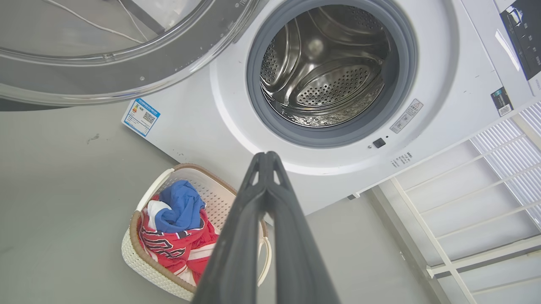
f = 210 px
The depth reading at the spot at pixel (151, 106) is 20 inches.
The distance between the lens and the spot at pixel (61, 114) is 20 inches.
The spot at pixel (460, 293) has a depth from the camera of 51 inches.
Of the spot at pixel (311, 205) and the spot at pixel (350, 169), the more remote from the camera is the spot at pixel (311, 205).
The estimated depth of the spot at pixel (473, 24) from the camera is 13 inches.
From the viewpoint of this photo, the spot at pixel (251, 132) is 21 inches away.
